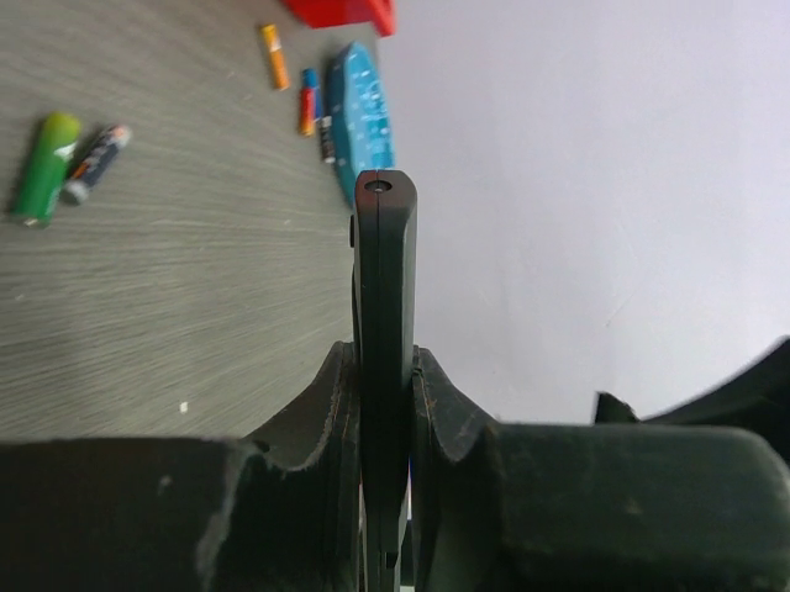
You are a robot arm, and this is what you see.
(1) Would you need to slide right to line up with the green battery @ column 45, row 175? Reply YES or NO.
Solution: NO
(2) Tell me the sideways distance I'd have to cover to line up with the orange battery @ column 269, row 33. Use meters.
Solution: About 0.084 m left, I think.
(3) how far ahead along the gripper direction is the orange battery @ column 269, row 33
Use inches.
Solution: It's 11.1 in.
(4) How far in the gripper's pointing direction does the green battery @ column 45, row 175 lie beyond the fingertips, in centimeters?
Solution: Still 5.5 cm.
